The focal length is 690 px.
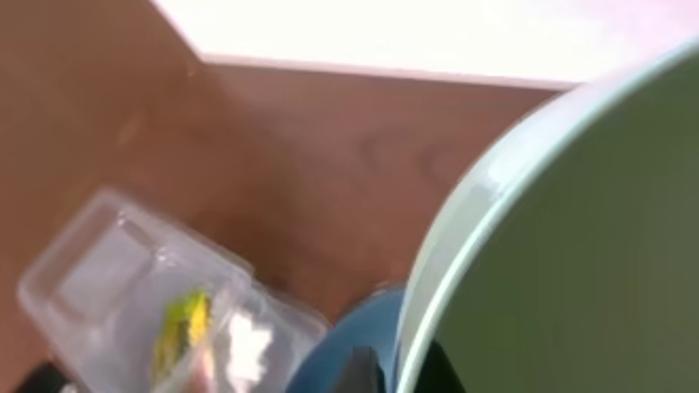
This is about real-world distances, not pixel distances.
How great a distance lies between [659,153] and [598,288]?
0.029 metres

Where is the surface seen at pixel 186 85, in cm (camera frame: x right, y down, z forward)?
(-25.5, -17.6, 108.3)

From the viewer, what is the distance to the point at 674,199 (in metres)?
0.132

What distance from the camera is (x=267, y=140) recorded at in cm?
83.1

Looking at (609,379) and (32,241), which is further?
(32,241)

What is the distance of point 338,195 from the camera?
2.235 feet

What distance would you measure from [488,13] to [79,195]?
0.695 metres

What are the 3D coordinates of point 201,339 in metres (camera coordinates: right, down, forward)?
(-0.118, 0.113, 0.565)

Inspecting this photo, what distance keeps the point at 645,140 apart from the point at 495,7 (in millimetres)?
479

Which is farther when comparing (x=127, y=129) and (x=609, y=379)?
(x=127, y=129)

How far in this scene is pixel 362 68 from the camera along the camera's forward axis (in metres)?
0.815

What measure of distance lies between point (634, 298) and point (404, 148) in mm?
536

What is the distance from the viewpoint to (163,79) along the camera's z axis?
109.4 cm

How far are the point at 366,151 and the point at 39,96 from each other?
1.810 feet

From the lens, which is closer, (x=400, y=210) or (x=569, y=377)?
(x=569, y=377)

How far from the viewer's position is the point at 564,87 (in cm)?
59.5

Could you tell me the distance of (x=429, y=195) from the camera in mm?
605

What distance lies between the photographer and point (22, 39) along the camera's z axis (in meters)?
0.959

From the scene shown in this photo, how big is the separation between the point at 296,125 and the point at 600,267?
0.697 metres

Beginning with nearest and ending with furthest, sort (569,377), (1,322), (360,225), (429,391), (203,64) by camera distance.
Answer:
(429,391)
(569,377)
(360,225)
(1,322)
(203,64)

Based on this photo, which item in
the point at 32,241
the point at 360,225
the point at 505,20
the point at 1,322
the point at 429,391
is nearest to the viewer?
the point at 429,391

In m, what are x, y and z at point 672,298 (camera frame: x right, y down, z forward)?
(0.067, 0.021, 0.139)

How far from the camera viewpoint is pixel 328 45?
82.1cm
